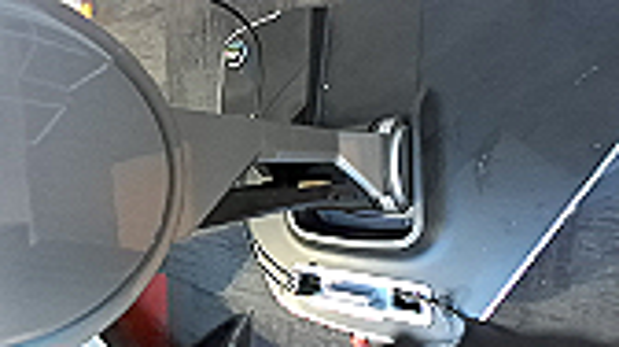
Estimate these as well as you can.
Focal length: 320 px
Q: Which has more distance from the camera: point <447, 282> or point <197, 57>?
A: point <197, 57>
Q: From this vantage point, how far off is point <517, 68>? [metres] Leave out the unit.
A: 0.385
Q: What's the camera's distance to point <561, 245>? [metres] Leave out the unit.
A: 0.594
Q: Where along the depth axis is point <359, 252>, counting from the camera? [metres] Leave out the unit.
A: 0.480
Q: which of point <123, 31> and point <278, 31> does the camera see from farther away
A: point <123, 31>
Q: how far away is point <197, 57> from point <278, 31>
[metres] Leave out the unit.
A: 0.594
Q: How far is point <123, 31> from point <517, 68>? [metres] Leave out the unit.
A: 1.462
